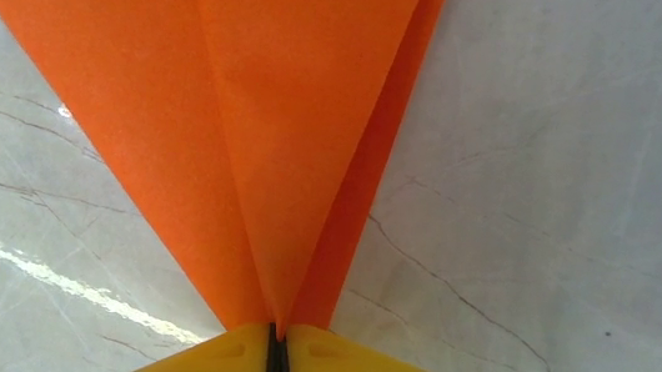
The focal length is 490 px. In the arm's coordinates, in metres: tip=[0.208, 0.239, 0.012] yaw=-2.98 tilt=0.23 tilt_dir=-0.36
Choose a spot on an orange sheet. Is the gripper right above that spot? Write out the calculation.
Orange sheet: pixel (214, 13)
Spot straight below the gripper: (282, 334)
Offset right in the picture ~ -0.009 m
Offset up in the picture ~ 0.061 m
Picture right, in the arm's axes = (cos(yaw), sin(yaw)) = (cos(-2.98), sin(-2.98)) = (-0.987, -0.161)
Picture up, in the arm's axes = (-sin(yaw), cos(yaw)) = (0.161, -0.987)
Move = offset right * picture right + offset up * picture up = -0.009 * (-0.987, -0.161) + 0.061 * (0.161, -0.987) = (0.019, -0.059) m
Target = tip + move = (0.208, 0.239) + (0.019, -0.059) = (0.227, 0.180) m
Distance to move = sqrt(0.019**2 + (-0.059)**2) = 0.062 m
Lined up (within 0.02 m)? 0.062 >= 0.02, so no
